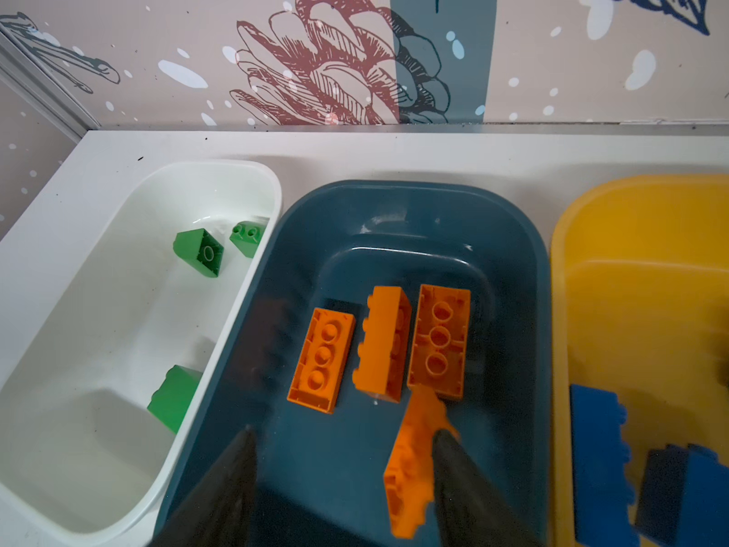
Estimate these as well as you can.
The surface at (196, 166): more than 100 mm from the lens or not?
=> yes
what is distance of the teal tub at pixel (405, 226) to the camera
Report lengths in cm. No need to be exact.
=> about 23 cm
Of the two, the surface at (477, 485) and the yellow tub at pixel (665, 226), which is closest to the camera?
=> the surface at (477, 485)
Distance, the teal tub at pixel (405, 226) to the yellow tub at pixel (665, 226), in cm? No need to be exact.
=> about 15 cm
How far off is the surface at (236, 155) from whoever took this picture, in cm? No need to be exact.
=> about 36 cm
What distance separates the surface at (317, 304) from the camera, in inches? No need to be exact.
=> about 10 in
